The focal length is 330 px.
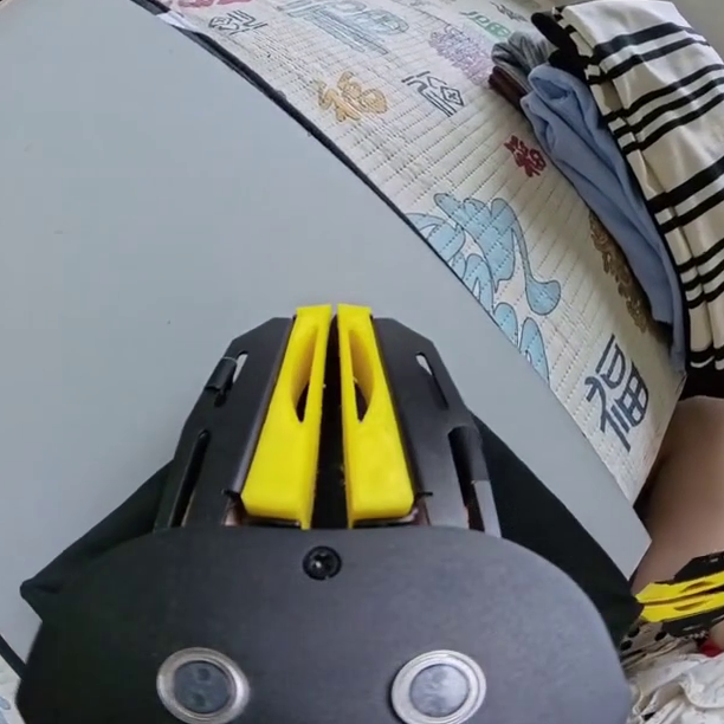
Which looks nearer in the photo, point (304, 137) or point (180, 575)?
point (180, 575)

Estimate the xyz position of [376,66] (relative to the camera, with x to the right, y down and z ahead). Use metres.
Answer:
(0.029, -0.383, 0.325)

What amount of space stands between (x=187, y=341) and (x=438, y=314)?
0.633ft

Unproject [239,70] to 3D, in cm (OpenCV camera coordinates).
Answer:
(-13.7, -33.1, 26.7)

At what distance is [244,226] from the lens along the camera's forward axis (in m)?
0.237

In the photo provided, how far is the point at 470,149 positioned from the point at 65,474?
50.3cm

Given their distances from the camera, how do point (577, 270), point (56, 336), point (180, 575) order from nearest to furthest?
point (180, 575)
point (56, 336)
point (577, 270)

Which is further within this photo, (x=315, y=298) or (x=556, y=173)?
(x=556, y=173)

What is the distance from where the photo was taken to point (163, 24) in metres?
0.254

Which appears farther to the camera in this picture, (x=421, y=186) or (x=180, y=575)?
(x=421, y=186)

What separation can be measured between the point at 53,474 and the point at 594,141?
63.2 cm

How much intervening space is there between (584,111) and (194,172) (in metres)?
0.443

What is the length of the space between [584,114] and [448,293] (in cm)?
30.2

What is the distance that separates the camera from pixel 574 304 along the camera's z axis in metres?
0.321

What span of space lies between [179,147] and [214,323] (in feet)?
0.597

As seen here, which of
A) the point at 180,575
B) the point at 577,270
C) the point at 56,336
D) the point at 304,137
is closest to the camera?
the point at 180,575

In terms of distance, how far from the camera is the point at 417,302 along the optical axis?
0.260m

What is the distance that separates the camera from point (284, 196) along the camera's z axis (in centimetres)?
24.8

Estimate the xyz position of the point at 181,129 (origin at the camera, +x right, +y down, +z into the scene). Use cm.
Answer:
(-17.4, -22.0, 23.7)

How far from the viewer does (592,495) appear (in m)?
0.285

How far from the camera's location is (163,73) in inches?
9.52

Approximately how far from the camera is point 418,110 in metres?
0.321

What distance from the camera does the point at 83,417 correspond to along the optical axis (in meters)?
0.188
